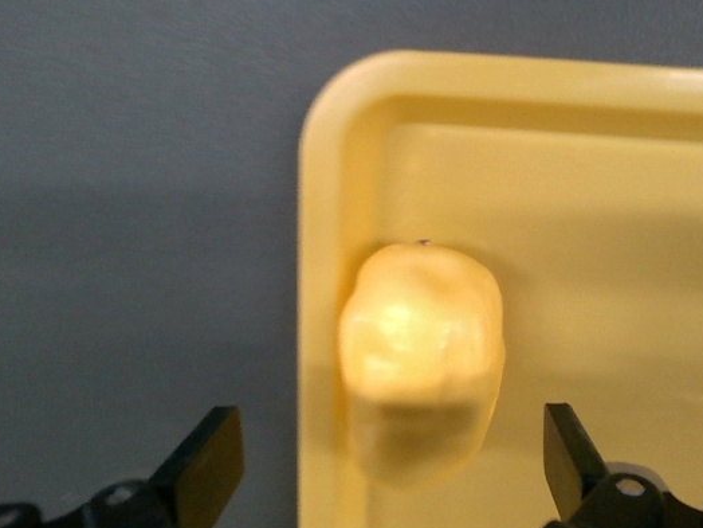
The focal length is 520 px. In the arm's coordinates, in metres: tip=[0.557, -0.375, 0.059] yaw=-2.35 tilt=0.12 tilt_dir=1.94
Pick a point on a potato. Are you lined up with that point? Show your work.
Potato: at (423, 351)
Where the gripper would land: (400, 407)
Error right in the image ≈ 0.009 m
Error up in the image ≈ 0.020 m
Image right, in the arm's axes = (cos(yaw), sin(yaw)) = (cos(-2.35), sin(-2.35)) = (-0.703, -0.711)
Image up, in the arm's axes = (-sin(yaw), cos(yaw)) = (0.711, -0.703)
Move = error right · image right + error up · image up = 0.009 · (-0.703, -0.711) + 0.020 · (0.711, -0.703) = (0.008, -0.020) m
Goal = tip + move = (0.557, -0.375) + (0.008, -0.020) = (0.565, -0.395) m
Distance to move = √(0.008² + (-0.020)²) = 0.022 m
Lined up (within 0.02 m)? 0.022 ≥ 0.02, so no
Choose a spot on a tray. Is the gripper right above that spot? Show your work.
Tray: at (637, 250)
Where the gripper would land: (400, 407)
Error right in the image ≈ 0.095 m
Error up in the image ≈ 0.046 m
Image right, in the arm's axes = (cos(yaw), sin(yaw)) = (cos(-2.35), sin(-2.35)) = (-0.703, -0.711)
Image up, in the arm's axes = (-sin(yaw), cos(yaw)) = (0.711, -0.703)
Move = error right · image right + error up · image up = 0.095 · (-0.703, -0.711) + 0.046 · (0.711, -0.703) = (-0.034, -0.100) m
Goal = tip + move = (0.557, -0.375) + (-0.034, -0.100) = (0.523, -0.475) m
Distance to move = √((-0.034)² + (-0.100)²) = 0.106 m
Lined up (within 0.02 m)? 0.106 ≥ 0.02, so no
